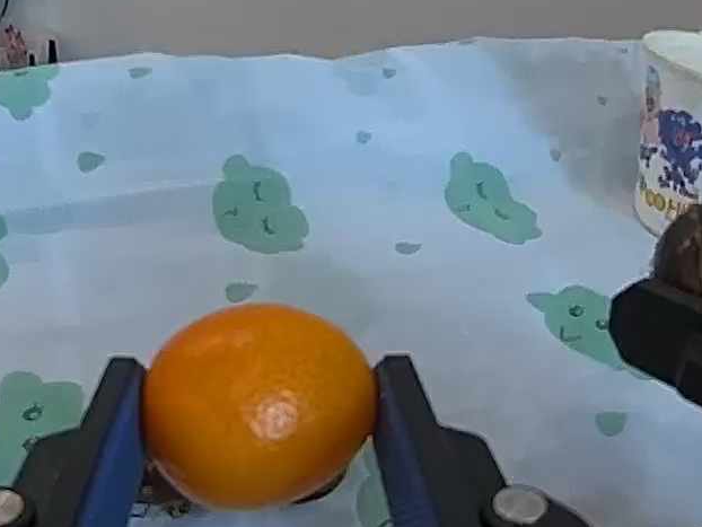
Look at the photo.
required jaw opening for the round orange @ (256, 404) (inches) ... 1.5
the round orange @ (256, 404) distance to camera (inches) ... 4.0
